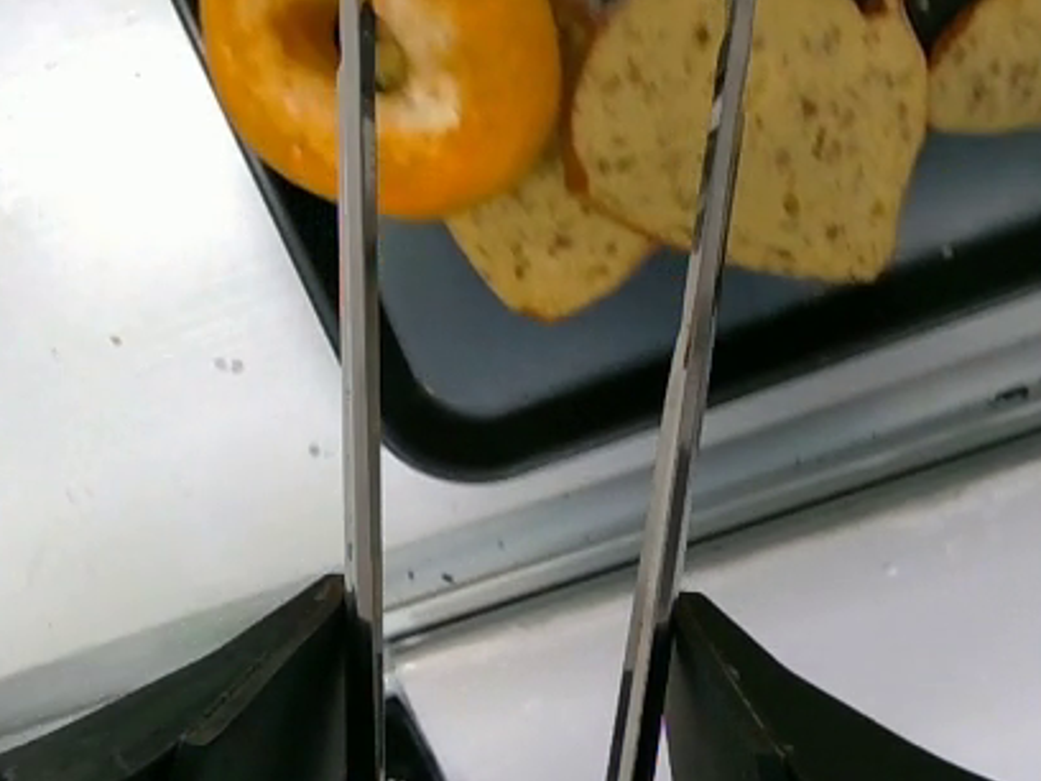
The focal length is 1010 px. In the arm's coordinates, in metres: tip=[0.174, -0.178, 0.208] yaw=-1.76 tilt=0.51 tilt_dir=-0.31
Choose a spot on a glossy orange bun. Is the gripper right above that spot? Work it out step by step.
Glossy orange bun: pixel (460, 1)
Spot straight below the gripper: (497, 320)
Gap right in the image ~ -0.007 m
Gap up in the image ~ 0.091 m
Image right, in the arm's axes = (cos(yaw), sin(yaw)) = (cos(-1.76), sin(-1.76)) = (-0.188, -0.982)
Image up, in the arm's axes = (-sin(yaw), cos(yaw)) = (0.982, -0.188)
Move = gap right * image right + gap up * image up = -0.007 * (-0.188, -0.982) + 0.091 * (0.982, -0.188) = (0.091, -0.010) m
Goal = tip + move = (0.174, -0.178) + (0.091, -0.010) = (0.265, -0.188) m
Length of the move = sqrt(0.091**2 + (-0.010)**2) = 0.092 m
Lined up (within 0.02 m)? 0.092 >= 0.02, so no
